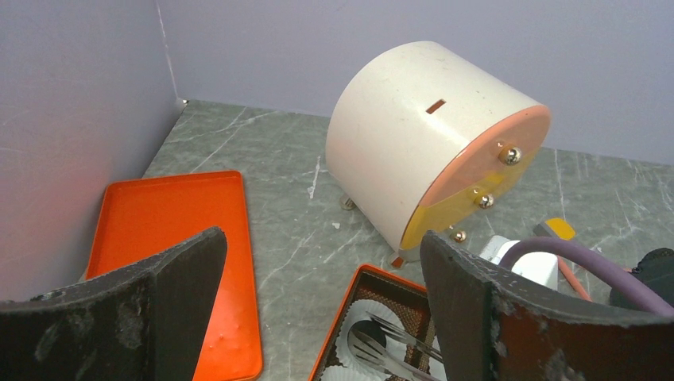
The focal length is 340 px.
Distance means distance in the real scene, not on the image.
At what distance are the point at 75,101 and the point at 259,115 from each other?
1.052ft

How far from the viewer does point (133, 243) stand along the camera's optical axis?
475mm

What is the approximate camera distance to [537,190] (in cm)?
63.8

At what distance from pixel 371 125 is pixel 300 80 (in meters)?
0.331

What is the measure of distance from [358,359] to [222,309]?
0.179 m

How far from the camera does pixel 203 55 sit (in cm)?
64.6

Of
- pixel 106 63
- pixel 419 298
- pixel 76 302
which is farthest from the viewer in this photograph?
pixel 106 63

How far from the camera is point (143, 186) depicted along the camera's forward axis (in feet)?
1.761

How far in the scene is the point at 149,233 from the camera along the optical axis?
0.488 m

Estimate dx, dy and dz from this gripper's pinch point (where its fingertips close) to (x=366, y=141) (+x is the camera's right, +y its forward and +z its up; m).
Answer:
(0.041, 0.245, 0.076)

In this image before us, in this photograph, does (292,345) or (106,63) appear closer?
(292,345)

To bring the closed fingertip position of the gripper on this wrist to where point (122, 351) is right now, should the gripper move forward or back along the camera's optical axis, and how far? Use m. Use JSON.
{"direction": "back", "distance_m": 0.072}

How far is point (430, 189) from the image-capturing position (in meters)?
0.337

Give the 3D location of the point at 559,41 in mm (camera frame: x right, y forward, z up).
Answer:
(377, 571, 255)

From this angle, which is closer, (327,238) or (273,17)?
(327,238)

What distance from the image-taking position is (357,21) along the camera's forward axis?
57.7 cm

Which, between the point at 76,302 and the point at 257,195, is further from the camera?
the point at 257,195

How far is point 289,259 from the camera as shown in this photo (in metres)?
0.488

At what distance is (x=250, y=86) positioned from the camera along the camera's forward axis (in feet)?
2.248

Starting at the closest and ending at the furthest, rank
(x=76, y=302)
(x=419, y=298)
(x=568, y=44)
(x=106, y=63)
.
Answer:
(x=76, y=302), (x=419, y=298), (x=106, y=63), (x=568, y=44)

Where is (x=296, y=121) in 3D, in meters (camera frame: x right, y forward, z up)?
(-0.079, 0.694, 0.143)

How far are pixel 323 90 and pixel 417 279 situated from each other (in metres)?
0.403

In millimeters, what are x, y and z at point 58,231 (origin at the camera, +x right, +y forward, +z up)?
(-348, 425, -48)

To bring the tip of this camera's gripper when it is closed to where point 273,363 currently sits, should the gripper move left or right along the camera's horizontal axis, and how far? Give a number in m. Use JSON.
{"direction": "left", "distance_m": 0.068}

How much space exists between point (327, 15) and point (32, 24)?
393 millimetres

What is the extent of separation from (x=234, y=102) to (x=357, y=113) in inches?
15.82

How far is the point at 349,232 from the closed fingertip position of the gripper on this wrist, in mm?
385
